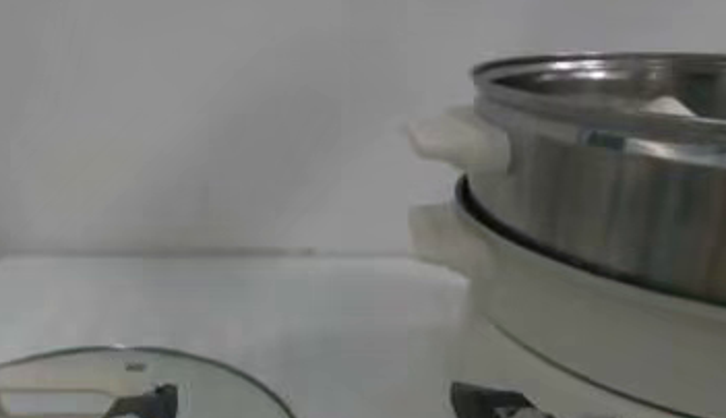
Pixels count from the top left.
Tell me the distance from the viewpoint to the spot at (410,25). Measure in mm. Roughly 652 mm.
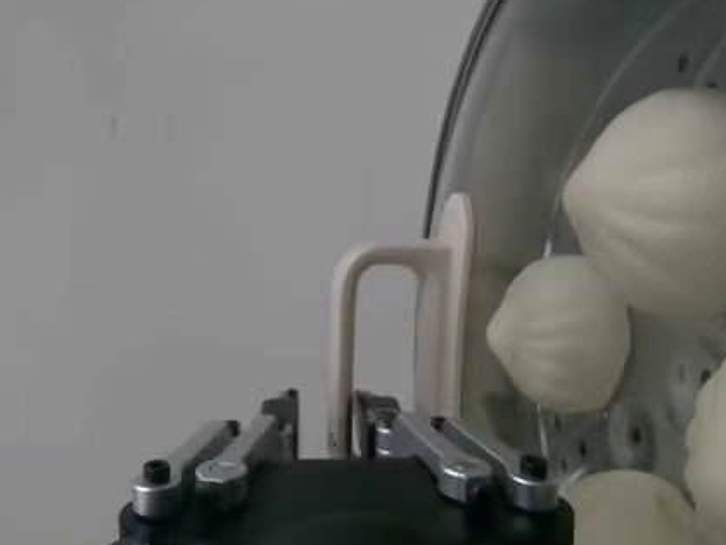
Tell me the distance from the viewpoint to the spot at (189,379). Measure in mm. Roughly 492 mm.
